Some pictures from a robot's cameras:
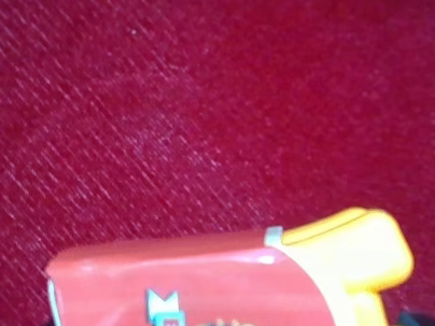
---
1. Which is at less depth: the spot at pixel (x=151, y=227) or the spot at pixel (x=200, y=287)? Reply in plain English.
The spot at pixel (x=200, y=287) sits closer.
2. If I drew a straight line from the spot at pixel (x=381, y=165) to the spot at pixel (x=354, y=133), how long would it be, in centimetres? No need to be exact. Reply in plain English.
About 1 cm, straight-line.
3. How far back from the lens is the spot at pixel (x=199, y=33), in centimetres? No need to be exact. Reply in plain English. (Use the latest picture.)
Its depth is about 16 cm.
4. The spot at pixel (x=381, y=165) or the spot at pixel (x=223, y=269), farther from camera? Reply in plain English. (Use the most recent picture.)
The spot at pixel (x=381, y=165) is further away.
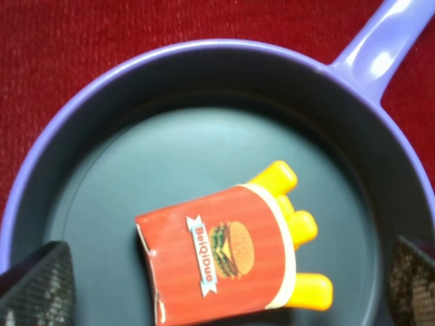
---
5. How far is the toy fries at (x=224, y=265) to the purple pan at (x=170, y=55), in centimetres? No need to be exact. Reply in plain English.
Straight line: 7 cm.
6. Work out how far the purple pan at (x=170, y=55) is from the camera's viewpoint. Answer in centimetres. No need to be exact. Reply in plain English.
Roughly 14 cm.
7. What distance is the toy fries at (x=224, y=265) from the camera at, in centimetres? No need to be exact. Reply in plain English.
I'd say 13 cm.
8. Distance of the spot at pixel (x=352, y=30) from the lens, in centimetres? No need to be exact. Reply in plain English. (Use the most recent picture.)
It's roughly 20 cm from the lens.
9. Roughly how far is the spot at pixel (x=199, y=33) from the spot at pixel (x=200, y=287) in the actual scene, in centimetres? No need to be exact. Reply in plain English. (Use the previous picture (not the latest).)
9 cm or so.
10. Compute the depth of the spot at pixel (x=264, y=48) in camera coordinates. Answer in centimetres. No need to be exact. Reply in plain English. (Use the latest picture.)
Roughly 15 cm.
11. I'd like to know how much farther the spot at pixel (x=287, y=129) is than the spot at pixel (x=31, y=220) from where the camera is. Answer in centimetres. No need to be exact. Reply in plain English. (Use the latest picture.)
Just about 5 cm.
